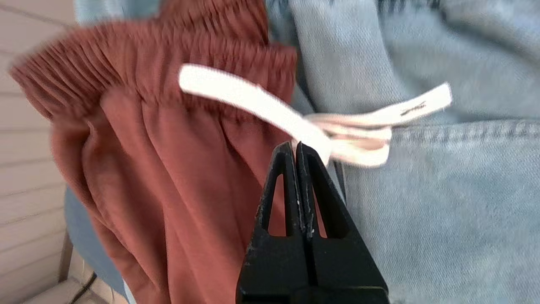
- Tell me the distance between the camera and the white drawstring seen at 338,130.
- approx. 16.0 cm
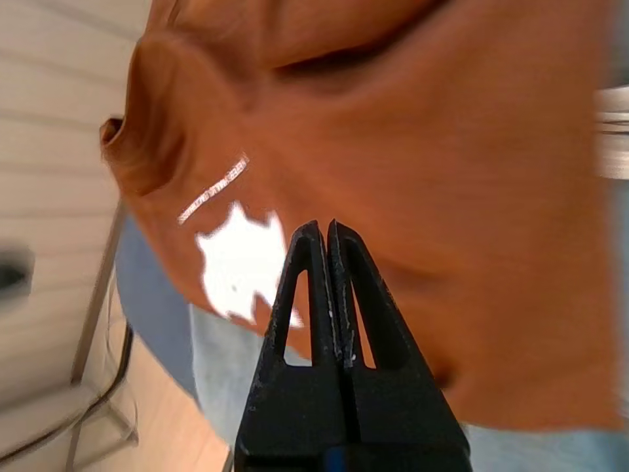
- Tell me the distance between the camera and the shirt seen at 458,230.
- approx. 17.4 cm
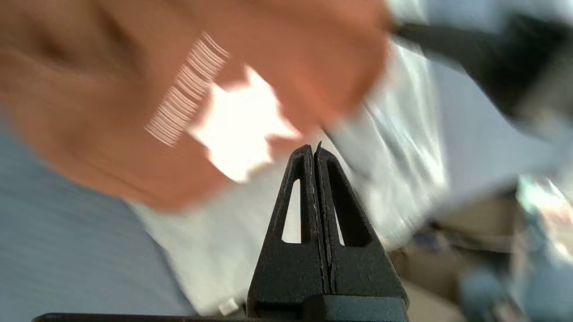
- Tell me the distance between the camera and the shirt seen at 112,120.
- approx. 20.7 cm
